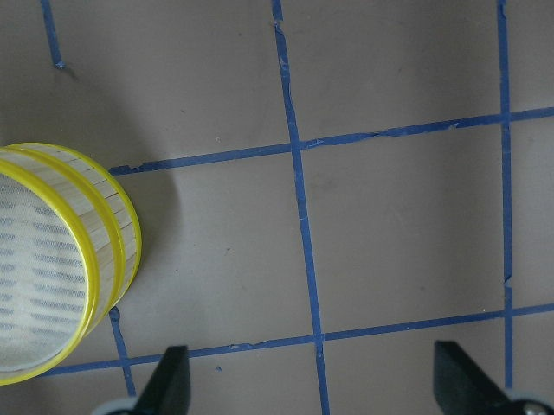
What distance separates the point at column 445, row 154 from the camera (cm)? roughly 45.8 centimeters
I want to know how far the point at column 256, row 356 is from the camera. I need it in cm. roughly 51.1 centimeters
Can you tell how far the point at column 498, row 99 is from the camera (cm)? roughly 44.6 centimeters
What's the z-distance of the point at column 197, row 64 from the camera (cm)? roughly 43.9 centimeters
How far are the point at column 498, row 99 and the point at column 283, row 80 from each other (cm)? roughly 23.9 centimeters
